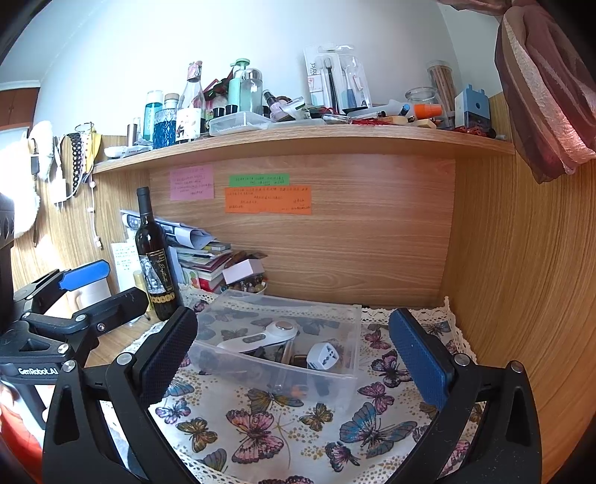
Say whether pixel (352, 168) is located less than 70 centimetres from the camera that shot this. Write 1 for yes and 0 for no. 1
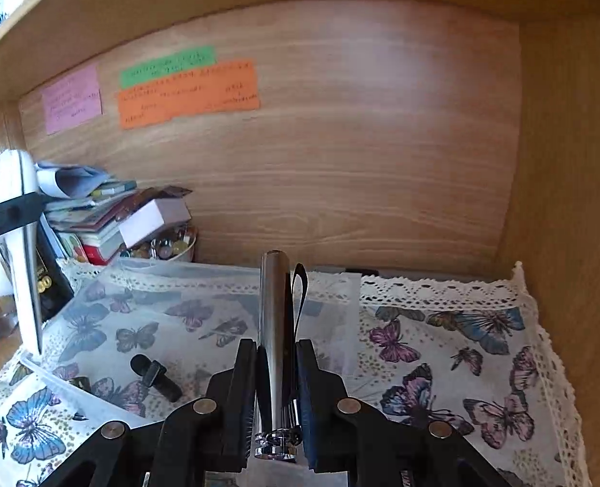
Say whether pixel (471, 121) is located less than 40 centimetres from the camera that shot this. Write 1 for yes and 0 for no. 1
